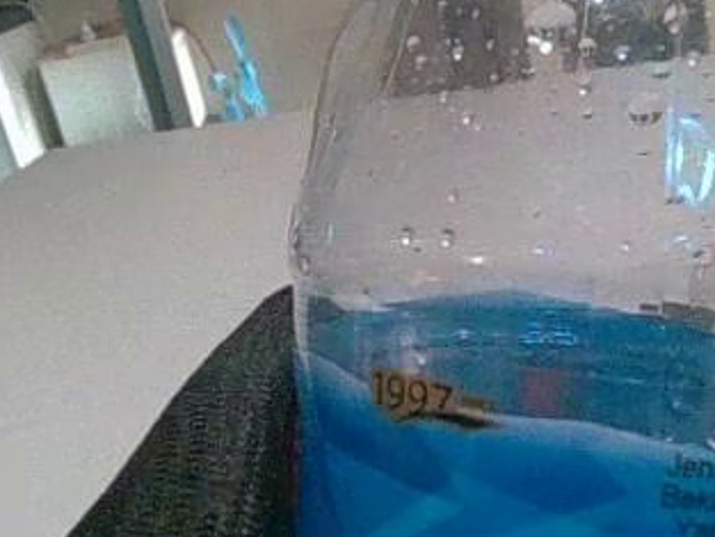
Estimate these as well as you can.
Operator: What's the distance to the spot at pixel column 400, row 435 from the camera position?
a) 1.5 centimeters b) 3.0 centimeters c) 6.3 centimeters
Robot: c
Operator: What's the camera depth reading for the spot at pixel column 565, row 524?
a) 3.1 centimeters b) 5.9 centimeters c) 0.9 centimeters d) 1.6 centimeters
Robot: b
Operator: 10 centimeters — is the spot at pixel column 131, row 471 closer than that to the camera?
a) Yes b) No
Robot: a
Operator: What's the camera depth reading for the spot at pixel column 199, row 501?
a) 0.8 centimeters b) 3.4 centimeters c) 1.7 centimeters d) 6.9 centimeters
Robot: d
Operator: I want to know how far the spot at pixel column 197, row 430 is from the spot at pixel column 199, row 501. Use cm.
Robot: 0.7 centimeters
